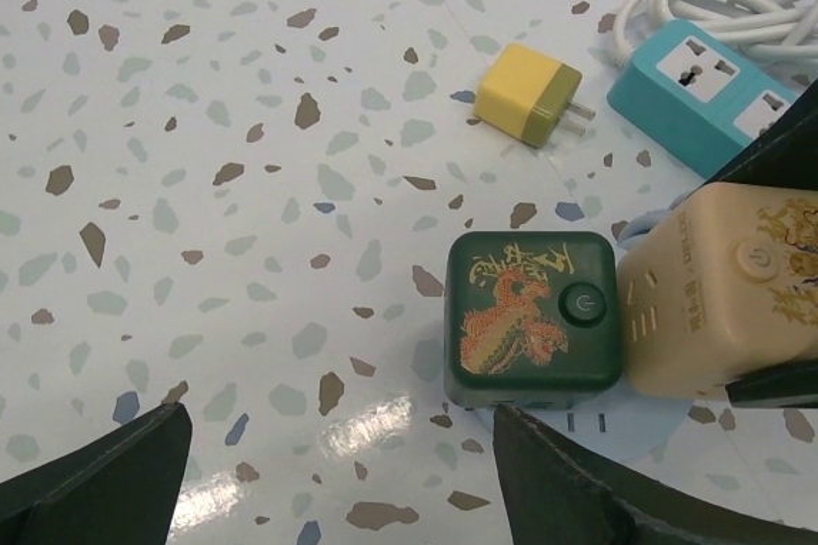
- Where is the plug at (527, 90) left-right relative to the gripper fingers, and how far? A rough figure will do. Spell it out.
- Nine centimetres to the right
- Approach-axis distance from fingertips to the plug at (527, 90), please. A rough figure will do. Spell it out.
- Twenty-one centimetres
